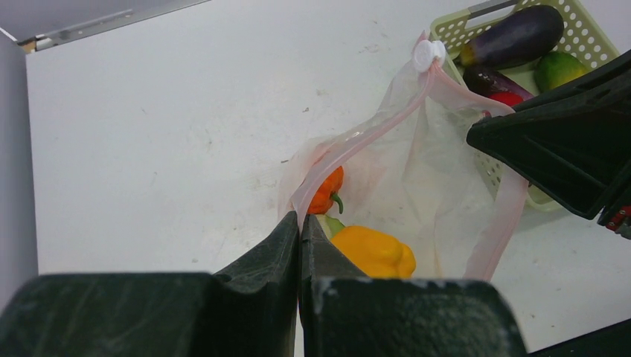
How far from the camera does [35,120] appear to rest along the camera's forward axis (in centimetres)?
53.8

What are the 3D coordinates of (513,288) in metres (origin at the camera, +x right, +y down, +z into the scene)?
(0.263, 0.139, 0.420)

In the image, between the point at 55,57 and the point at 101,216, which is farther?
the point at 55,57

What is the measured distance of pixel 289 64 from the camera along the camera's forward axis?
1.778ft

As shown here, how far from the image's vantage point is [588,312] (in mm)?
407

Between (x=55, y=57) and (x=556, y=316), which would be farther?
(x=55, y=57)

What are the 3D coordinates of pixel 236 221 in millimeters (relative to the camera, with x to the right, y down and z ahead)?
(-113, 56, 469)

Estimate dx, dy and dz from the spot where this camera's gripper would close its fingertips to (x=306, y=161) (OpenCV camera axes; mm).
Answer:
(-6, -48, 331)

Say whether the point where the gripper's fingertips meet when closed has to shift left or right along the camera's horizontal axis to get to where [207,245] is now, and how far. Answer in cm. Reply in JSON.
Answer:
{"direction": "left", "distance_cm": 14.6}

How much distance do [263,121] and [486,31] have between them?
0.366 meters

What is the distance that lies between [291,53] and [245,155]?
0.651 ft

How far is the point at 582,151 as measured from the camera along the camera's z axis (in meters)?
0.158

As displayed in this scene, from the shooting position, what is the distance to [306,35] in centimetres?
55.7

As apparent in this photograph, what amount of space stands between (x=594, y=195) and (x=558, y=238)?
13.58 inches

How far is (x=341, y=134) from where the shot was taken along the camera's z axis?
19.57 inches

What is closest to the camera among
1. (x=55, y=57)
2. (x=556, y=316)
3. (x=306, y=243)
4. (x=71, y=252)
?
(x=306, y=243)

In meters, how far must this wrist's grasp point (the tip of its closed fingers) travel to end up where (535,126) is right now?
0.132

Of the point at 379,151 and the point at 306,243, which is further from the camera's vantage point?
the point at 379,151

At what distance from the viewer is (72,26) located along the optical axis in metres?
0.599

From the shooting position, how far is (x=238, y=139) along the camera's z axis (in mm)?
506

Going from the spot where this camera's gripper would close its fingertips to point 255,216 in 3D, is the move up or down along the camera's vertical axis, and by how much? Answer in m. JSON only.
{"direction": "down", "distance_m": 0.032}

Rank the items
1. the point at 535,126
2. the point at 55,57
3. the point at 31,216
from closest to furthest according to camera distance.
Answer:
1. the point at 535,126
2. the point at 31,216
3. the point at 55,57

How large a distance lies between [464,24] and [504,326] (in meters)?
0.541

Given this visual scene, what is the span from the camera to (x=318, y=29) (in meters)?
0.560

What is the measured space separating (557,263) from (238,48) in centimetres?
58.6

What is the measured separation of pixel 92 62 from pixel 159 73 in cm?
13.0

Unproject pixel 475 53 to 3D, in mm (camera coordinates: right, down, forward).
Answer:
(243, -194, 478)
